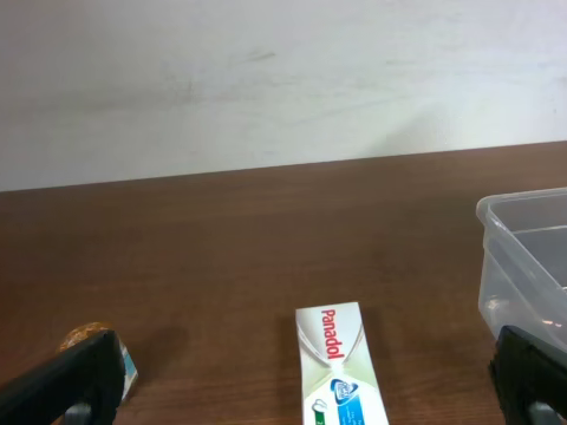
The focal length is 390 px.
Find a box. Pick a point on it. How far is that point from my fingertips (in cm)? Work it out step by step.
Where the fingertips would meet: pixel (307, 349), depth: about 9.5 cm
Box: pixel (340, 387), depth: about 23.9 cm
Forward = object depth - fingertip depth = 23.9 - 9.5 = 14.4 cm
Right of the fingertips: about 1.9 cm
Down from the fingertips: about 7.5 cm
Distance = sqrt(forward^2 + right^2 + down^2) = sqrt(14.4^2 + 1.9^2 + 7.5^2) = 16.3 cm
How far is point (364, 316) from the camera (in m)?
0.327
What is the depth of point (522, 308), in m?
0.248
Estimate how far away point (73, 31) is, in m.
0.506
